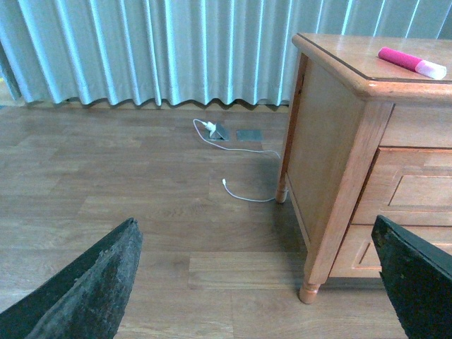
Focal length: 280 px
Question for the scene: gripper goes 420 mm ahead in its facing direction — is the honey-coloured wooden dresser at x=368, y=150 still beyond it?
nope
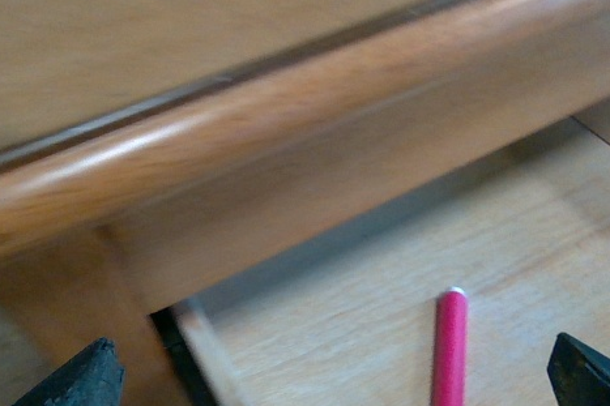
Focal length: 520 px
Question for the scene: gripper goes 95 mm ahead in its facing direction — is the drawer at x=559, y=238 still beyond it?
yep
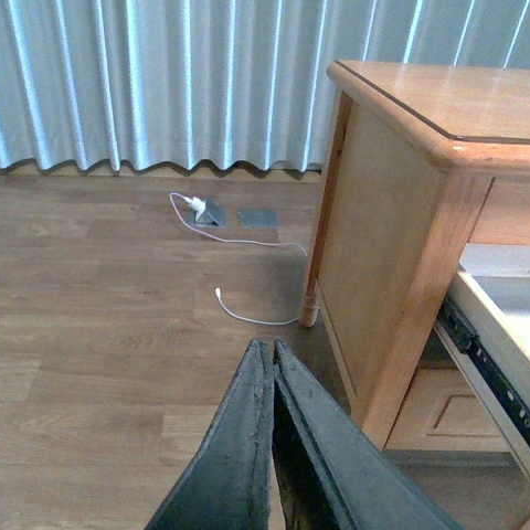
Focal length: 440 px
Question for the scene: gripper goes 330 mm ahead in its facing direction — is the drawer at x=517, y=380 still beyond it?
nope
